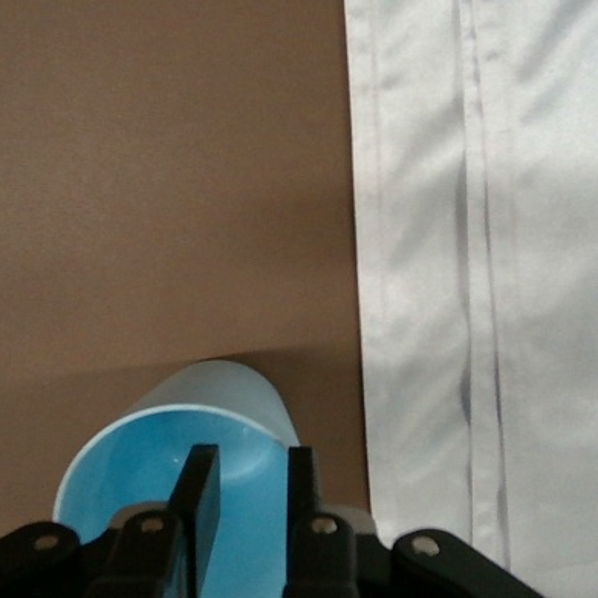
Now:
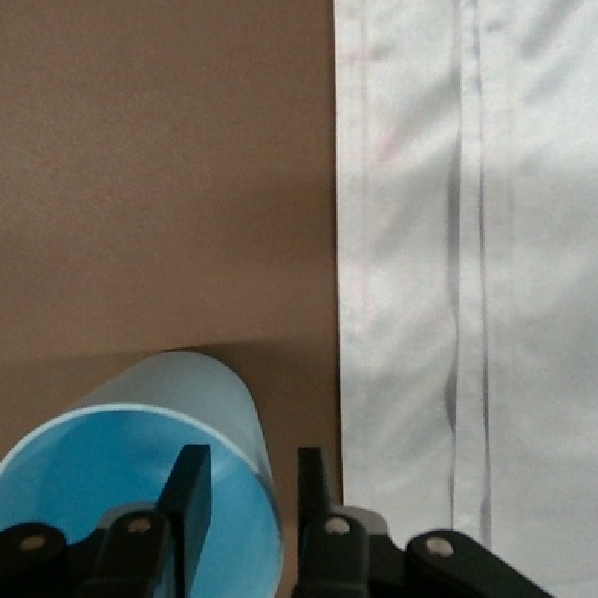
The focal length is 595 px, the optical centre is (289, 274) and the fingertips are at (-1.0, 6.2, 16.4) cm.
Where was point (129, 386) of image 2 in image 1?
[170, 394]
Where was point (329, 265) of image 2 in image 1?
[350, 275]
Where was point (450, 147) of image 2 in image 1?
[456, 165]
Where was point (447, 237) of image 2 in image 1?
[457, 247]
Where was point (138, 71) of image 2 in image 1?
[172, 106]
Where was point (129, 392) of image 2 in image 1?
[170, 399]
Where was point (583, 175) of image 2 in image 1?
[578, 185]
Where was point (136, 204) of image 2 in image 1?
[173, 226]
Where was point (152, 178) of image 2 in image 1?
[186, 201]
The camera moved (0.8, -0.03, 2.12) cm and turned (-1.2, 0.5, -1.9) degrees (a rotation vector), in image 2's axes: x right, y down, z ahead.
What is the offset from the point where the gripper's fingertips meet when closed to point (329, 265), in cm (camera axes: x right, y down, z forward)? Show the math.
In image 1: (350, 275)
Lens distortion: small
Corrected for the turn = (350, 275) rotated by (1.2, -0.5, 1.9) degrees = (345, 264)
Parallax in x = 345 − 329 = 16 px
Pixels from centre = 345 − 289 = 56 px
Depth = (focal length × move right − pixels from centre × move ahead) ÷ parallax = (595 × 0.8 − 56 × 2.12) ÷ 16 = (476 − 118.72) ÷ 16 = 357.28 ÷ 16 = 22.3 cm
Right of the camera = (x − centre x) × depth ÷ focal length = (329 − 289) × 22.3 ÷ 595 = 1.5 cm
Down from the camera = (y − centre y) × depth ÷ focal length = (265 − 274) × 22.3 ÷ 595 = -0.3 cm
From the fingertips = (right, down, depth) − fingertips = (1.5, -0.3, 22.3) − (-1.0, 6.2, 16.4) = (2.5, -6.5, 5.9) cm
Between the fingers? no
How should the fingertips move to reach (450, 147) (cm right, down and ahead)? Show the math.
In image 1: (456, 165)
Lens distortion: small
Corrected for the turn = (456, 165) rotated by (1.2, -0.5, 1.9) degrees = (455, 158)
Parallax in y = 158 − 147 = 11 px
Pixels from centre = 158 − 274 = -116 px
Depth = (focal length × move down − pixels from centre × move ahead) ÷ parallax = (595 × (-0.03) − (-116) × 2.12) ÷ 11 = (-17.85 − (-245.92)) ÷ 11 = 228.07 ÷ 11 = 20.7 cm
Right of the camera = (x − centre x) × depth ÷ focal length = (450 − 289) × 20.7 ÷ 595 = 5.6 cm
Down from the camera = (y − centre y) × depth ÷ focal length = (147 − 274) × 20.7 ÷ 595 = -4.4 cm
From the fingertips = (right, down, depth) − fingertips = (5.6, -4.4, 20.7) − (-1.0, 6.2, 16.4) = (6.6, -10.6, 4.3) cm
Between the fingers? no
